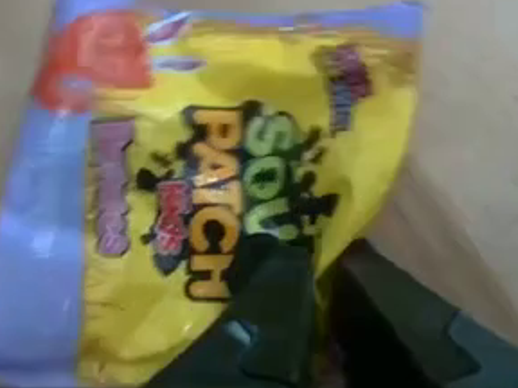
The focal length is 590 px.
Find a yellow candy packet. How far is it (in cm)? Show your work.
Pixel: (216, 123)
Edge pixels: (19, 146), (363, 231)
Apparent size = √((363 - 19)² + (231 - 146)²) = 354 px
Actual size ≈ 5.1 cm
Depth = focal length · actual size / apparent size = 590 · 5.1 / 354 = 8.5 cm
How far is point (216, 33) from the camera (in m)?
0.09
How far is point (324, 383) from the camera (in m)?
0.09
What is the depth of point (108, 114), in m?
0.09
